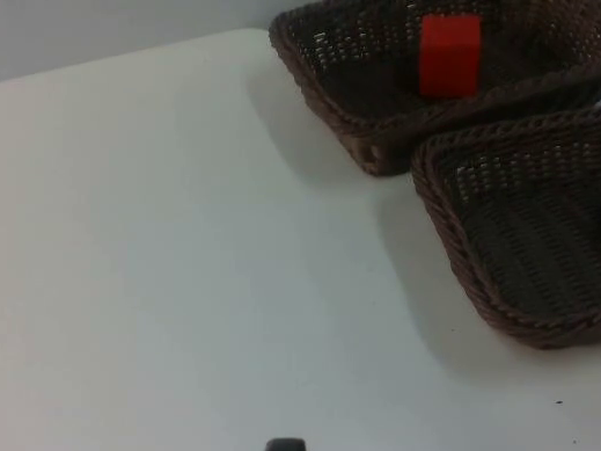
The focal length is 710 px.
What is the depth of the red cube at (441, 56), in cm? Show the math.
Real span ≈ 4.8 cm
Endpoints: (419, 56), (478, 56)
Span in the image = 478 - 419 = 59 px
Distance from the camera = focal length · real span / span in the image = 710 · 4.8 / 59 = 57.8 cm
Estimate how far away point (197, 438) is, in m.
0.440
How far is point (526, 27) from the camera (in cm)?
68.6
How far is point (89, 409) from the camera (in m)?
0.456
